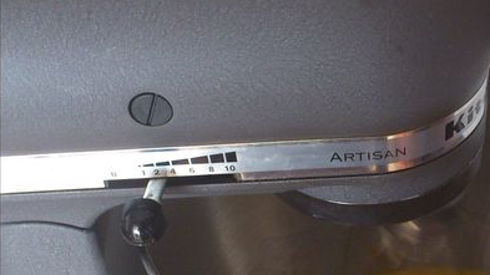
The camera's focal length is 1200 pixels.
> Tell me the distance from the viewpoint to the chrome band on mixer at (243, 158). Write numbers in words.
twenty inches
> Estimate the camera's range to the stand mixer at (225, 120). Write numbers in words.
twenty inches
